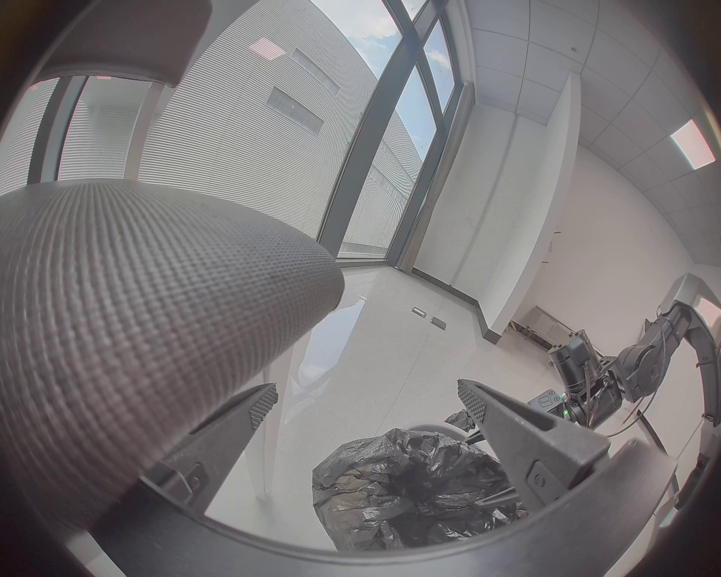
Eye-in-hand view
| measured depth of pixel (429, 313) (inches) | 58.8 |
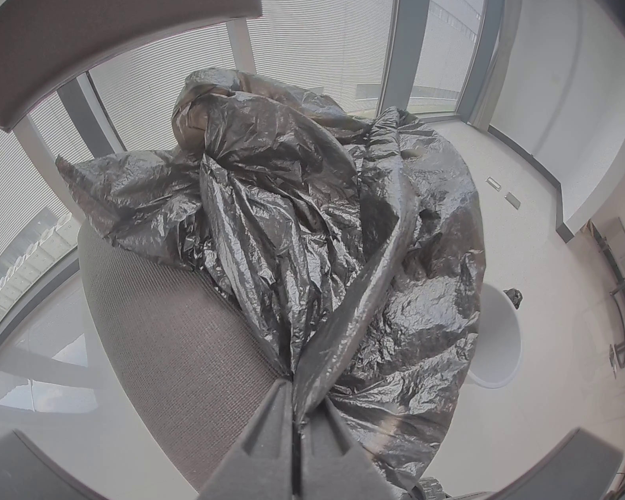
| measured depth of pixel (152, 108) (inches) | 20.2 |
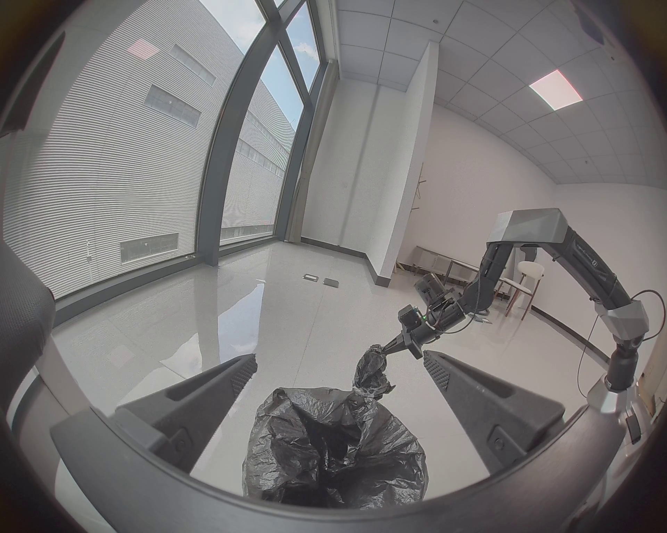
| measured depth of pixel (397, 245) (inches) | 63.2 |
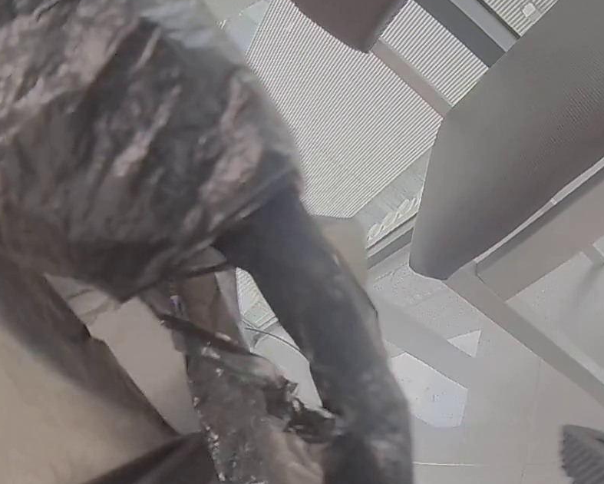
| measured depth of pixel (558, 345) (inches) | 13.2 |
